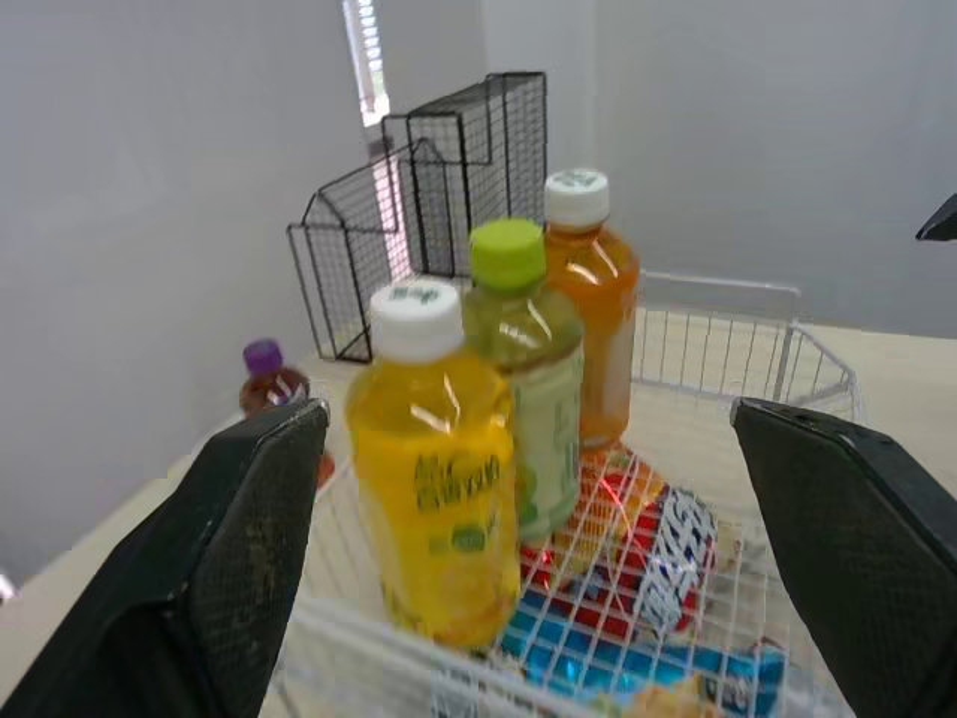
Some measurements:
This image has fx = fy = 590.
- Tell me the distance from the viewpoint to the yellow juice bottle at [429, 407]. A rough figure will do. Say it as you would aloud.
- one hundred ninety-four millimetres
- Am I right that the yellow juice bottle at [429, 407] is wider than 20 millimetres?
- yes
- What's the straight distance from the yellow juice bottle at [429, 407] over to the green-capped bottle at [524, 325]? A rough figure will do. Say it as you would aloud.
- sixty-two millimetres
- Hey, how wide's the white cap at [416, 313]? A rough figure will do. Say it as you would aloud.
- thirty millimetres
